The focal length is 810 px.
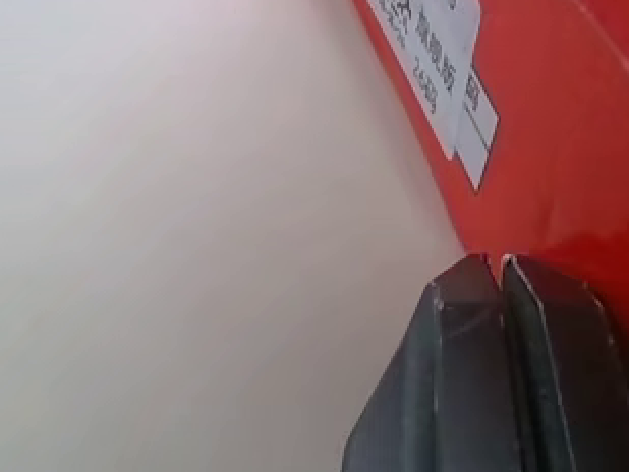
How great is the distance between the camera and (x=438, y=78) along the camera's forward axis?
11.0cm

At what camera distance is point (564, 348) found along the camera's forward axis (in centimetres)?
7.0

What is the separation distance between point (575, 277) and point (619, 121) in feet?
0.07

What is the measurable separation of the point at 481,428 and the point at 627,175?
0.03 meters

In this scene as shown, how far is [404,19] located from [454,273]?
0.05 meters

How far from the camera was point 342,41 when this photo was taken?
14.9 centimetres

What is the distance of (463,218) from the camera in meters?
0.12

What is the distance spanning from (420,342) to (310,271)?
0.04 metres

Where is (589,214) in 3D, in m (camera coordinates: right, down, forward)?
(0.027, -0.002, 0.078)

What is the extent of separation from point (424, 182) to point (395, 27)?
25 millimetres

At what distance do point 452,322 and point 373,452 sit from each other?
0.01m

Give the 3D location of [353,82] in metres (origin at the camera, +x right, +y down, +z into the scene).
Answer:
(0.007, -0.027, 0.143)

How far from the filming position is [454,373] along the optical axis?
0.224ft

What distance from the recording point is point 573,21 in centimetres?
7.1

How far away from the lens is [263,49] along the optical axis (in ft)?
0.48

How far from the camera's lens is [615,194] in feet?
0.24

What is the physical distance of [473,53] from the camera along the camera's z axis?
95 mm

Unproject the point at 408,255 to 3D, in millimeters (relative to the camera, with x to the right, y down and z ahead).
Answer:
(14, 3, 121)
